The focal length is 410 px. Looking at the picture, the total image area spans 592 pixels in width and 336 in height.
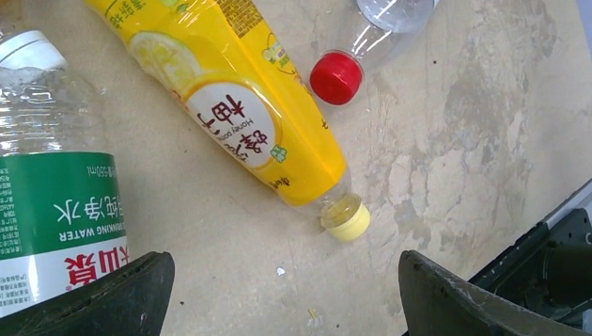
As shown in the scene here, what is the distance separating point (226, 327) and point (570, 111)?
482mm

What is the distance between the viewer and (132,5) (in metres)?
0.188

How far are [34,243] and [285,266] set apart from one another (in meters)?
0.155

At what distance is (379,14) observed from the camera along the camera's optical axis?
0.922 feet

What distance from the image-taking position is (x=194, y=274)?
24.0cm

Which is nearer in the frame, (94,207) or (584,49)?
(94,207)

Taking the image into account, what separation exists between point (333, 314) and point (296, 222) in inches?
2.86

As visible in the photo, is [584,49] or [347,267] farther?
[584,49]

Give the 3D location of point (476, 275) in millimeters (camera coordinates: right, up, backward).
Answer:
(172, -102, -373)

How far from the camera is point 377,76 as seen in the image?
0.335 m

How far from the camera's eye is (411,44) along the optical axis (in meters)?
0.359

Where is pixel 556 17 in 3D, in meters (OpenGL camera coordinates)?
(0.320, 0.184, -0.498)

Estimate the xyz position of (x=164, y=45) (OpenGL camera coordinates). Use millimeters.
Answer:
(-62, 57, -195)

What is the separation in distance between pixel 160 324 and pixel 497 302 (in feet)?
0.343

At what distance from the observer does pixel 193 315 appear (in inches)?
9.32

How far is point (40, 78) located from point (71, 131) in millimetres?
23

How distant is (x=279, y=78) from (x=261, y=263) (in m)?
0.120

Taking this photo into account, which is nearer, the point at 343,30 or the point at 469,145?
the point at 343,30

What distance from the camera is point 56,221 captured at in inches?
6.12

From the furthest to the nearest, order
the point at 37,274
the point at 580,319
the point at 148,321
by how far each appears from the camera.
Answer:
the point at 580,319 → the point at 37,274 → the point at 148,321

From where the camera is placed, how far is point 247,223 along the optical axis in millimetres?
262

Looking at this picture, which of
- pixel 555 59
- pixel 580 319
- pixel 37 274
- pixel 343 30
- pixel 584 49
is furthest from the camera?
pixel 584 49

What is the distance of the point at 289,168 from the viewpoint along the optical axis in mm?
229
